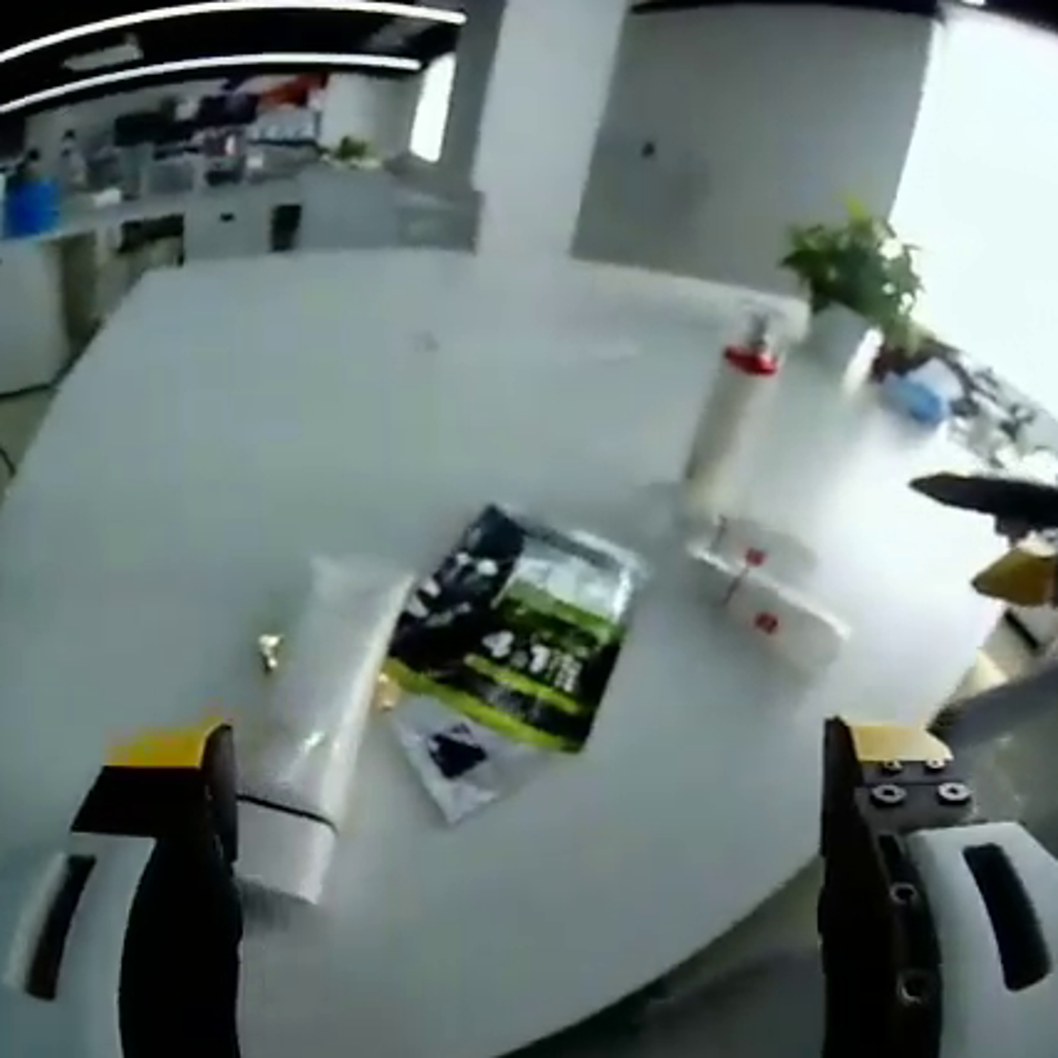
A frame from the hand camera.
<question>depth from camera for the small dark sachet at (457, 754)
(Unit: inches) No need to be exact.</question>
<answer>around 8 inches</answer>
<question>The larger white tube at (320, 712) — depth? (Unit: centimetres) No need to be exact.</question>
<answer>around 19 centimetres</answer>
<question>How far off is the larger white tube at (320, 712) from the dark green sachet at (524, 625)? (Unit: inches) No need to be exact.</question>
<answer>around 5 inches</answer>
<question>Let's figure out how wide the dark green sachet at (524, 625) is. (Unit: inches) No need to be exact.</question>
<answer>around 5 inches</answer>
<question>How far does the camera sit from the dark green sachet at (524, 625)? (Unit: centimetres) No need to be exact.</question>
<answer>around 28 centimetres</answer>
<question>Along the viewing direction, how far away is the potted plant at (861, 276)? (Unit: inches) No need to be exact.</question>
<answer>around 32 inches</answer>
